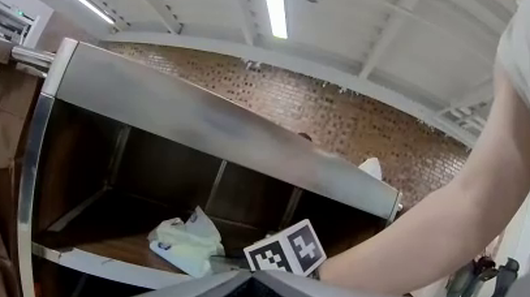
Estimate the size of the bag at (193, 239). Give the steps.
True size ≈ 11.4 cm
Endpoints: (171, 262), (211, 222)
Size in the image = √((211 − 171)² + (262 − 222)²) = 57 px
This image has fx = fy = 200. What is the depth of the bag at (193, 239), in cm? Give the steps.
Distance from the camera = focal length × true size / size in the image = 200 × 11.4 / 57 = 40.0 cm
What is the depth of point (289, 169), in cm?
30.6
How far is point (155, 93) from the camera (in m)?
0.225
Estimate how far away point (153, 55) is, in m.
2.904
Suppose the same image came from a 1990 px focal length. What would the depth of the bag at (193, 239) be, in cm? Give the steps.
Distance from the camera = focal length × true size / size in the image = 1990 × 11.4 / 57 = 398.0 cm
